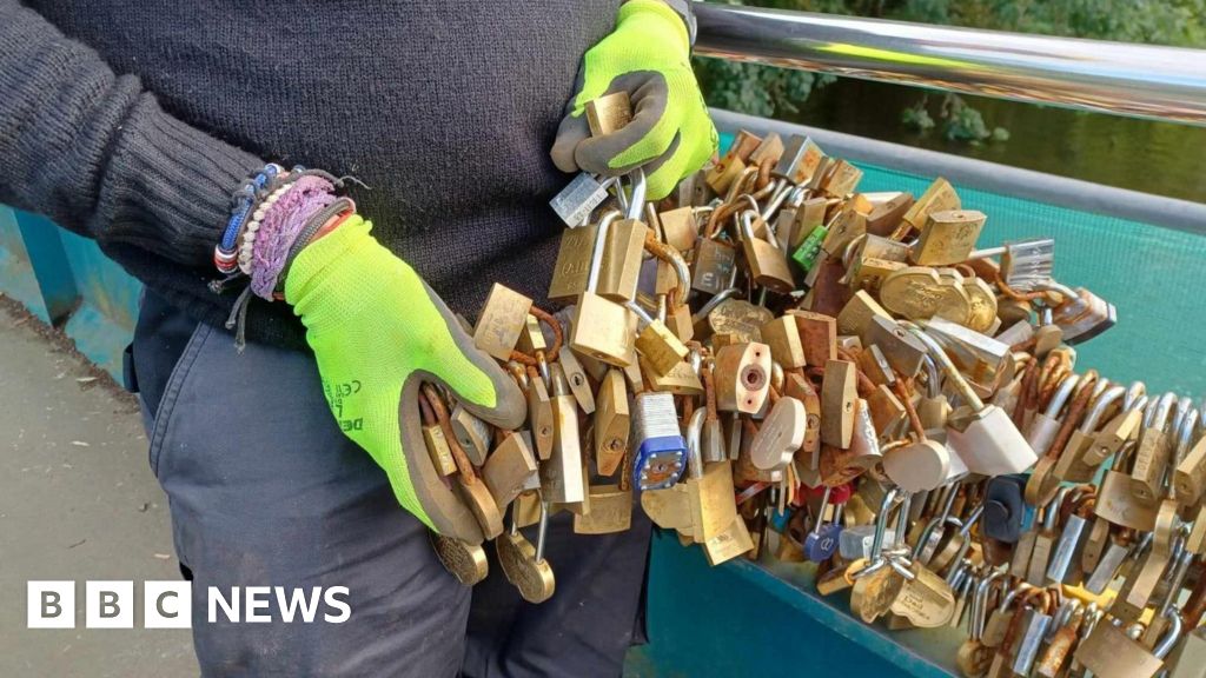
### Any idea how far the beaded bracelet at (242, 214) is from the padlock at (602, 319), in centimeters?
~19.9 cm

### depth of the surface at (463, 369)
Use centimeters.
~62.5 cm

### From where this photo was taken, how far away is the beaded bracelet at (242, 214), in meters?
~0.626 m

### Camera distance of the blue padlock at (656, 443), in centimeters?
~62.9 cm

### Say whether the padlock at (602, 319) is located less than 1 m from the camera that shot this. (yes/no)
yes

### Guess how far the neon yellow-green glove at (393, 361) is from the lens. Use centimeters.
~64.3 cm

